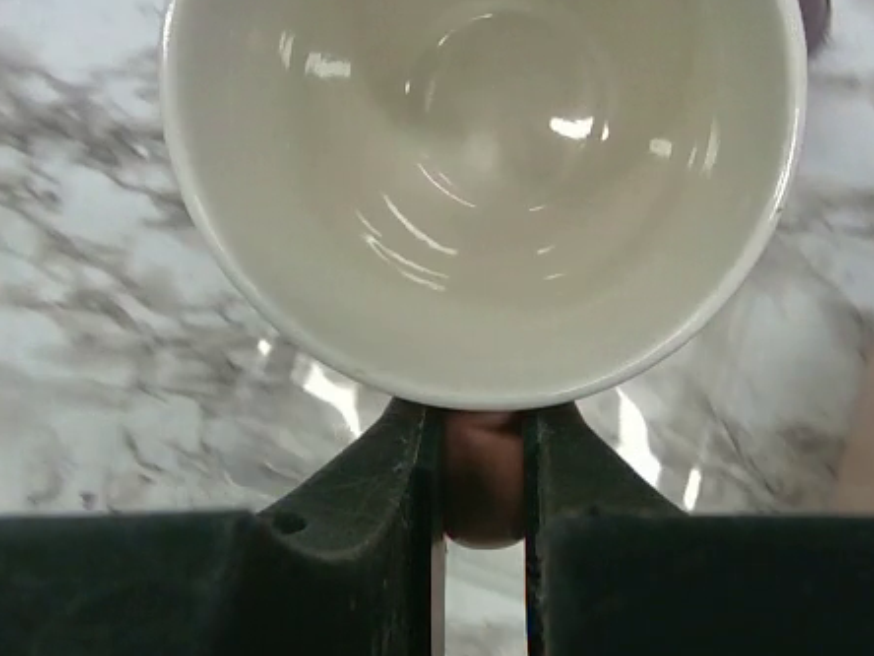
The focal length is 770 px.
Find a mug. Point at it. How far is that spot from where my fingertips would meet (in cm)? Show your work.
Where the fingertips would meet: at (499, 373), depth ≈ 14.9 cm
Mug: at (481, 34), depth ≈ 12.7 cm
Ahead = object depth - fingertip depth = 12.7 - 14.9 = -2.2 cm
Right of the fingertips ≈ -0.2 cm
Down from the fingertips ≈ -5.9 cm
Total distance = √(ahead² + right² + down²) = √((-2.2)² + (-0.2)² + (-5.9)²) = 6.3 cm
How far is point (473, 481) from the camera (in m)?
0.111
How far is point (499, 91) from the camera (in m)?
0.131
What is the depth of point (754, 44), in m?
0.103
